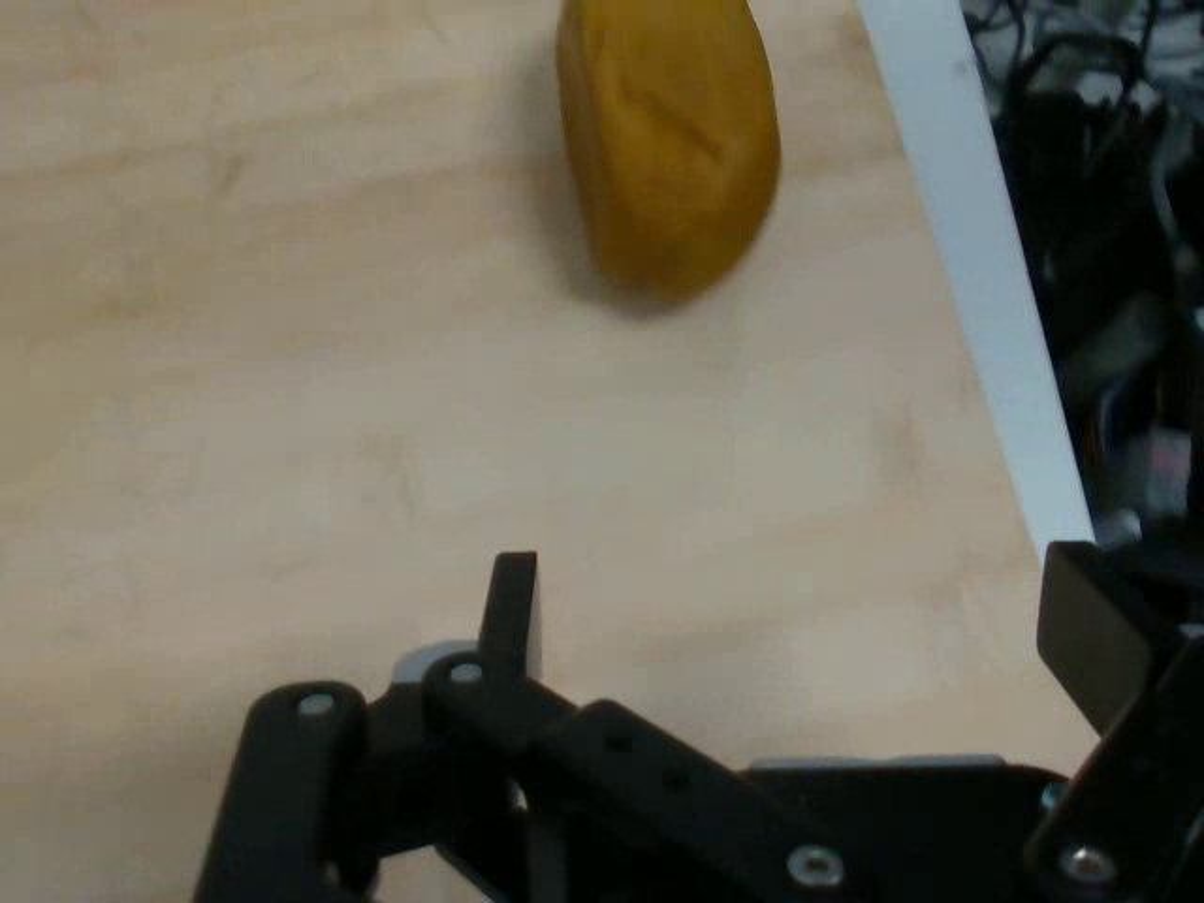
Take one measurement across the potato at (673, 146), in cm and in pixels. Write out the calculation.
Actual size ≈ 5.4 cm
Edge pixels: (568, 156), (780, 137)
Apparent size = √((780 − 568)² + (156 − 137)²) = 213 px
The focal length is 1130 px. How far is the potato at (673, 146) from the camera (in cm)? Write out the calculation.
Depth = focal length × actual size / apparent size = 1130 × 5.4 / 213 = 28.6 cm
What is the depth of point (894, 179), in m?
0.324
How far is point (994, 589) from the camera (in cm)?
29.2
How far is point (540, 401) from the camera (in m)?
0.300
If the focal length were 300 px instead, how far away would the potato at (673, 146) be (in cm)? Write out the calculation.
Depth = focal length × actual size / apparent size = 300 × 5.4 / 213 = 7.6 cm
